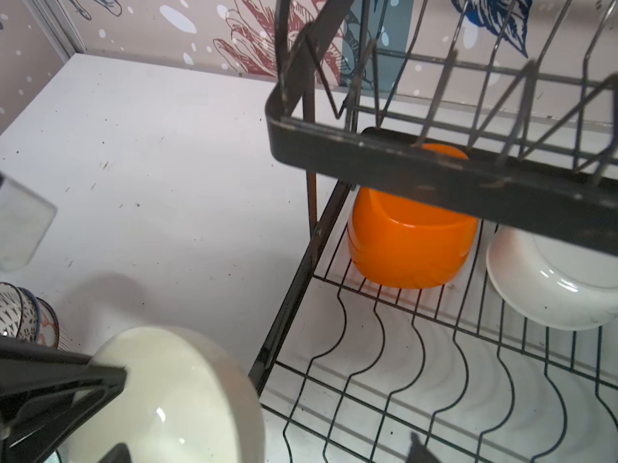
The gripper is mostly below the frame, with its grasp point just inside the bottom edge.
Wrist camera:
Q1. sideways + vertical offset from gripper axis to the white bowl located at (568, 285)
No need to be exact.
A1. 22 cm to the right; 3 cm down

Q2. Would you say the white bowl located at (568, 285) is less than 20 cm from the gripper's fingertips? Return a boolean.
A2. false

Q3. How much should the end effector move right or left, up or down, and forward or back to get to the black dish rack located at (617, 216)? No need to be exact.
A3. 9 cm to the right; 6 cm up; 2 cm forward

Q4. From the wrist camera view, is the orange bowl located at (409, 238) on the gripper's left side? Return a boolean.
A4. false

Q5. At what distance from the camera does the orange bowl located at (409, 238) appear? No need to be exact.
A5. 26 cm

